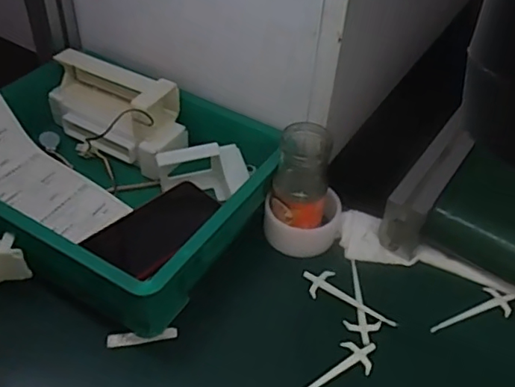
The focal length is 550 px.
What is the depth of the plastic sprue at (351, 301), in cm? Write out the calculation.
Opposite edges: (309, 292), (396, 323)
Real span ≈ 9.4 cm
Span in the image = sqrt((396 - 309)^2 + (323 - 292)^2) = 92 px
Depth = focal length * real span / span in the image = 550 * 9.4 / 92 = 56.2 cm
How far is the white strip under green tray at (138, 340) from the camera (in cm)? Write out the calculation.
Opposite edges: (106, 341), (178, 333)
Real span ≈ 6.7 cm
Span in the image = sqrt((178 - 106)^2 + (341 - 333)^2) = 72 px
Depth = focal length * real span / span in the image = 550 * 6.7 / 72 = 51.2 cm
